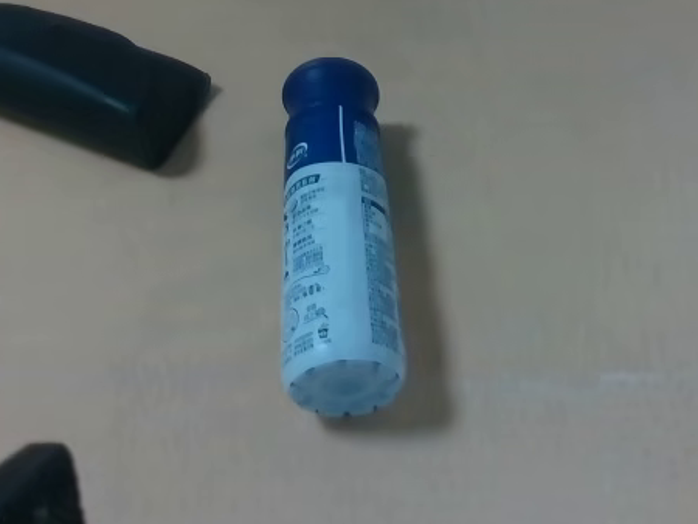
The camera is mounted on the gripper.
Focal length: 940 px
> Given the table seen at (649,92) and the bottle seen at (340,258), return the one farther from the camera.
The table is deeper.
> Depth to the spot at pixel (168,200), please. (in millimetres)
That's 507 millimeters.
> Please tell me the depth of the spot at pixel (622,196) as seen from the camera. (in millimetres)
Looks like 485 millimeters.
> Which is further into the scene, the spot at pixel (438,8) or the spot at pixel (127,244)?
The spot at pixel (438,8) is further.
